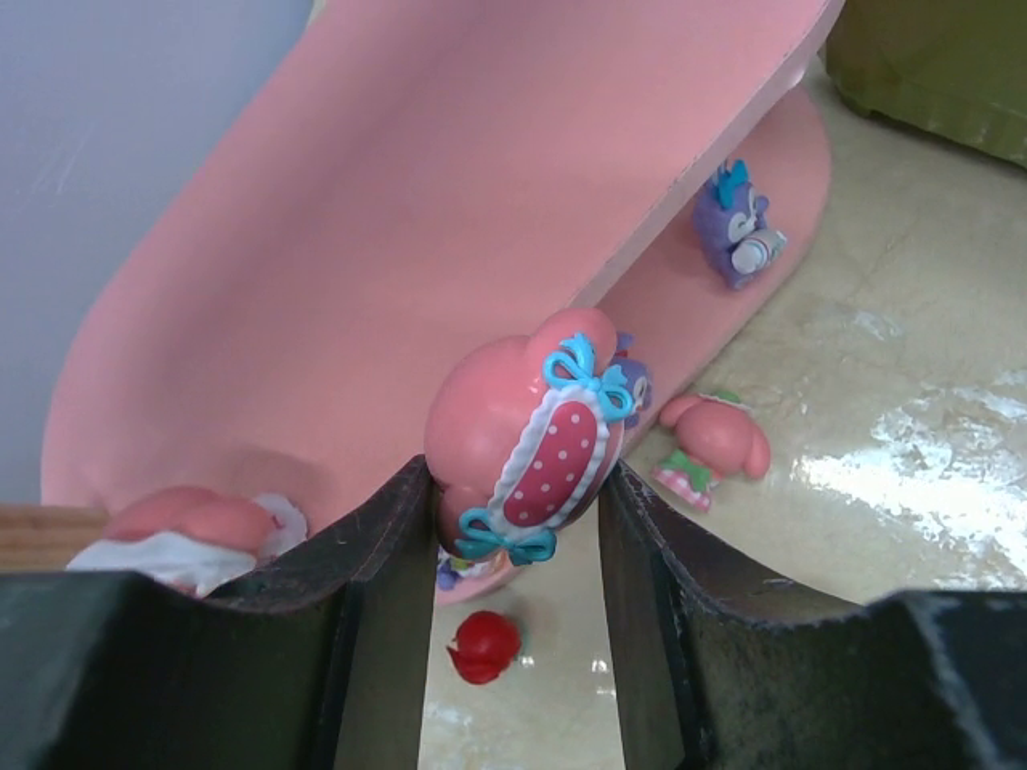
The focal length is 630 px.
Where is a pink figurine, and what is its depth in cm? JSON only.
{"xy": [722, 441], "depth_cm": 31.9}
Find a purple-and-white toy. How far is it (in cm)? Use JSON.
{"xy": [729, 217], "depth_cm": 29.5}
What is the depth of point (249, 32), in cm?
55.2
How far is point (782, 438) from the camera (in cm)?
34.1
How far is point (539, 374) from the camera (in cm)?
11.7
